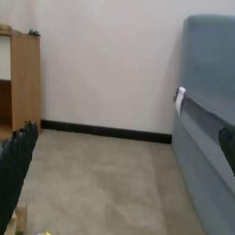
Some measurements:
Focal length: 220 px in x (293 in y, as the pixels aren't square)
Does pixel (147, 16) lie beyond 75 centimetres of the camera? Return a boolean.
True
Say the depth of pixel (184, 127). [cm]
Around 103.5 centimetres
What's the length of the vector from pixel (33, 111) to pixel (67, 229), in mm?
Around 719 millimetres
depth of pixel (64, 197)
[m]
Around 0.818 metres
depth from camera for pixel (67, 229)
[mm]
Around 679 millimetres
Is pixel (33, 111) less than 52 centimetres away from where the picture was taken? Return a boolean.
False
